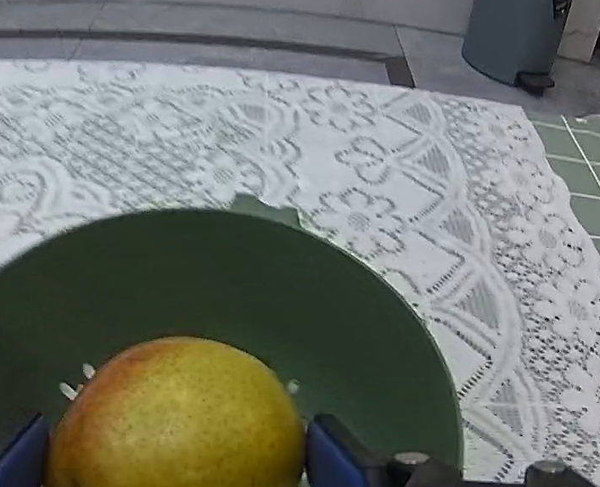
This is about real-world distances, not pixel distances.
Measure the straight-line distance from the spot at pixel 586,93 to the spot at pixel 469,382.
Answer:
153.3 centimetres.
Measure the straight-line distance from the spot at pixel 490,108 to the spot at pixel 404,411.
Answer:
39.6 centimetres.
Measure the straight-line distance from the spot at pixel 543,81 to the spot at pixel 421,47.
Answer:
33.7 centimetres.
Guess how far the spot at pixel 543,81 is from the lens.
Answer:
152.6 centimetres.
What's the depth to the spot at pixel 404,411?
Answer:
24.4 centimetres.
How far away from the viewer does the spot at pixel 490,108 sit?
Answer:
56.5 centimetres.
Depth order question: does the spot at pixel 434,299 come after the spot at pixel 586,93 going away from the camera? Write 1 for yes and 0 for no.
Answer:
0
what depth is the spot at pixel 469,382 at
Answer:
33.6 centimetres.
